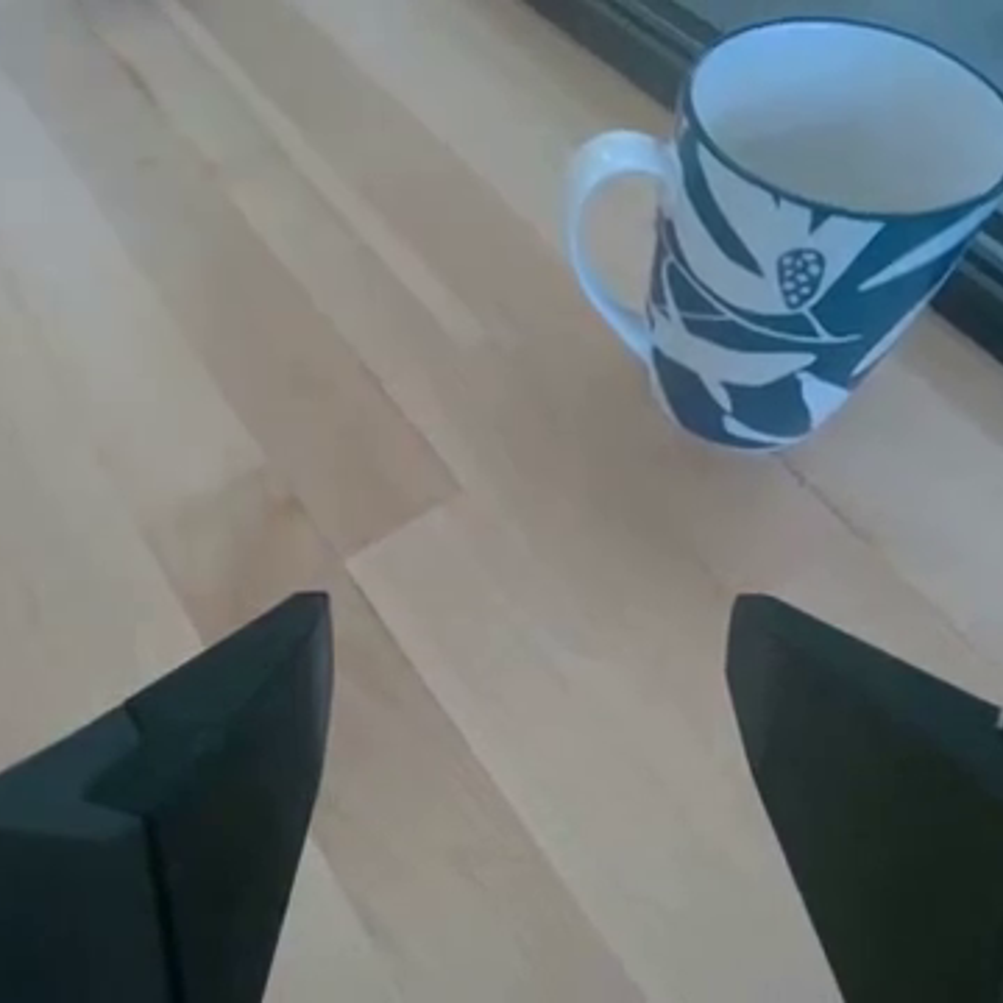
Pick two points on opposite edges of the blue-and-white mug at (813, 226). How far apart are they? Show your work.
Actual size ≈ 9.2 cm
Edge pixels: (694, 71), (898, 336)
Apparent size = √((898 − 694)² + (336 − 71)²) = 334 px
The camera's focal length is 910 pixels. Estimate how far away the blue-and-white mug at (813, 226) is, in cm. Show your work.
Distance from the camera = focal length × actual size / apparent size = 910 × 9.2 / 334 = 25.1 cm
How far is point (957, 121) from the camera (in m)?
0.25
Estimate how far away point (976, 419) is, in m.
0.32
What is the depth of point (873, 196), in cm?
27.1
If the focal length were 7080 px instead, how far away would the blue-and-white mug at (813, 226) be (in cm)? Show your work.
Distance from the camera = focal length × actual size / apparent size = 7080 × 9.2 / 334 = 195.0 cm
